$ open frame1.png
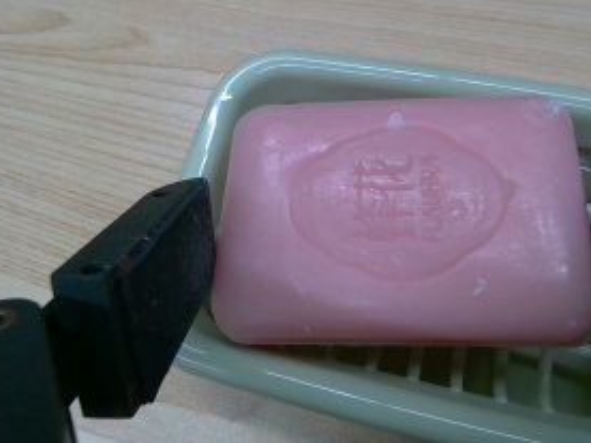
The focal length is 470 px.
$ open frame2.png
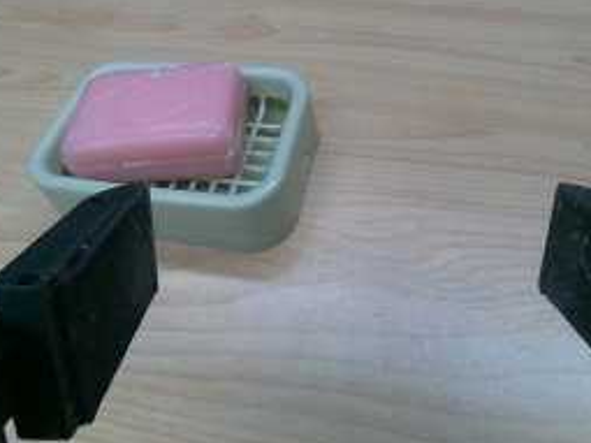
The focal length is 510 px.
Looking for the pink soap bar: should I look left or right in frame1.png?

right

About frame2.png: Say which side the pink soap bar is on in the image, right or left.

left

